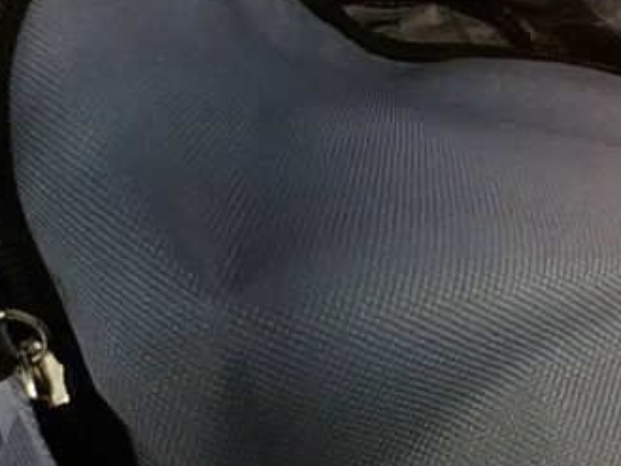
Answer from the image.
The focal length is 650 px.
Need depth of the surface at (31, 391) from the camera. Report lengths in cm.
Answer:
approximately 8.8 cm
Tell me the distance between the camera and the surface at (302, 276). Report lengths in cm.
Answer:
approximately 10.5 cm
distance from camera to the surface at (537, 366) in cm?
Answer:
approximately 10.6 cm
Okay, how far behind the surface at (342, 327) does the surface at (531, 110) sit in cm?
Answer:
approximately 7.0 cm
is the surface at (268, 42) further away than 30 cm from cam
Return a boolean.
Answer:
false
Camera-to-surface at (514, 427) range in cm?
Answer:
approximately 10.2 cm
